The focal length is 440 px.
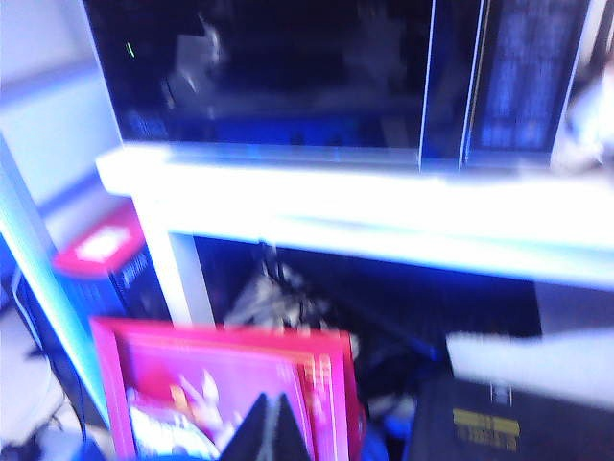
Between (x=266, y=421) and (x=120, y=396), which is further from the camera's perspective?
(x=120, y=396)

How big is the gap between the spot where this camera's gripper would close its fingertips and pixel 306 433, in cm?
48.1

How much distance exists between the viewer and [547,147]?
1.319 ft

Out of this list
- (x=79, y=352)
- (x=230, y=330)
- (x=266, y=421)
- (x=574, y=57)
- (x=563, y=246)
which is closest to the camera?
(x=266, y=421)

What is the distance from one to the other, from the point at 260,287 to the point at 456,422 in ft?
1.781

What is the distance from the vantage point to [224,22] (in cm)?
40.5

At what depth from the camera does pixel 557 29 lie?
1.145 ft

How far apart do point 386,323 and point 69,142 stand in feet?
1.851

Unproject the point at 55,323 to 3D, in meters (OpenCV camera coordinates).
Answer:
(-0.396, 0.145, 0.675)

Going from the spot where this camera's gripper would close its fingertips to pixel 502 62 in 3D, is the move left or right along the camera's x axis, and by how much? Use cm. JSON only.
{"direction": "right", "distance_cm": 17.0}

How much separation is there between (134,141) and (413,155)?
0.313 metres

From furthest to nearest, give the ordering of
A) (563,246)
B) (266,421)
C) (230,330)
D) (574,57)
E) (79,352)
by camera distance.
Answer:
(79,352) → (230,330) → (563,246) → (574,57) → (266,421)

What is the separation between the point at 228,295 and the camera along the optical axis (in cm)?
89.4

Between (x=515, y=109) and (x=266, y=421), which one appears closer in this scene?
(x=266, y=421)

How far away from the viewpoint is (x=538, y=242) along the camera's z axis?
43.6cm

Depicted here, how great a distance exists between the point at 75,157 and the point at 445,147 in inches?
22.06

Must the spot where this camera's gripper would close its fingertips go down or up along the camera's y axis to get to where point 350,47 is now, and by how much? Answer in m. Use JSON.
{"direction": "up", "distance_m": 0.200}

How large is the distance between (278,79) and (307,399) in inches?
14.22

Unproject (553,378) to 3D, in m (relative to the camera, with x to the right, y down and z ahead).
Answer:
(0.281, 0.175, 0.513)

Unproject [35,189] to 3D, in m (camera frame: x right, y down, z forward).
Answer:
(-0.397, -0.056, 0.627)

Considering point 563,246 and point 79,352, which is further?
point 79,352

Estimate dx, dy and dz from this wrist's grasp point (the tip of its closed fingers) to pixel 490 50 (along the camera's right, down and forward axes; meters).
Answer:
(0.159, -0.187, 0.273)

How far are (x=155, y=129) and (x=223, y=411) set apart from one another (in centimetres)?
36.8

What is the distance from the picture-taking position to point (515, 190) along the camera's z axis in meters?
0.407

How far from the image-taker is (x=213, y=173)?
50.4 centimetres

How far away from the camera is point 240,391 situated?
22.00 inches

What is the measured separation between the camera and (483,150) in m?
0.417
